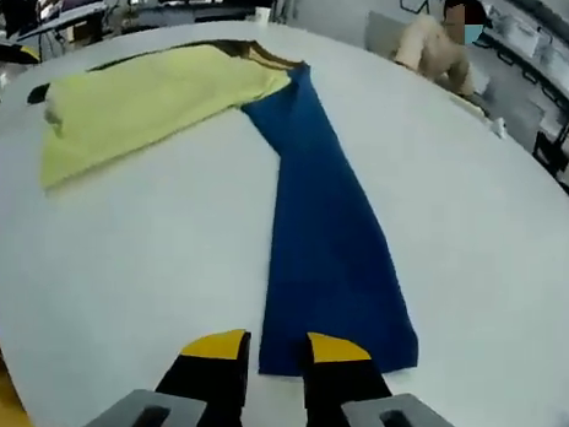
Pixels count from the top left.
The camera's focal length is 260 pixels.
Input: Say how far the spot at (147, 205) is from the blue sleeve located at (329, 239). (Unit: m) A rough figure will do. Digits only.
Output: 0.13
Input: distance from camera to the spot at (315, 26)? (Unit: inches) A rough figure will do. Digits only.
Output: 86
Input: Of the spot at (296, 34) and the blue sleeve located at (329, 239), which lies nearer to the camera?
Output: blue sleeve located at (329, 239)
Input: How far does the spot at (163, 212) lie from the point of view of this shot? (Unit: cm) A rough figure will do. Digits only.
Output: 17
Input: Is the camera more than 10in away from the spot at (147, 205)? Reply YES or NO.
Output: NO.
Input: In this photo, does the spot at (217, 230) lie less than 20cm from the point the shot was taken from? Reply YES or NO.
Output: YES.
